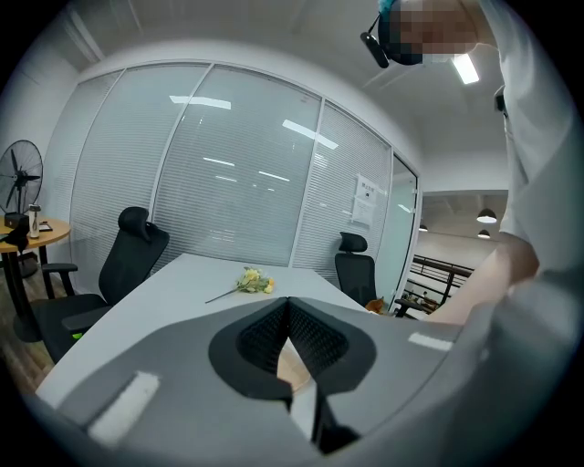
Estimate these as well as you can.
Can you estimate how far the surface at (234,168) is from the surface at (369,234)? In meters, please. Answer: Close to 1.48 m.
in the picture how much farther away the surface at (338,228) is than the surface at (234,168)
In meters, please. Answer: By about 0.37 m.
which one closer to camera, the surface at (262,264) or the surface at (394,261)? Answer: That would be the surface at (262,264).
depth from camera for the surface at (369,234)
In meters, please. Answer: Approximately 1.43 m.
What is the depth value of the surface at (348,212)? In meters, please. Answer: Somewhere near 1.28 m.
Is the camera more than 0.7 m away from the surface at (335,219)? Answer: yes
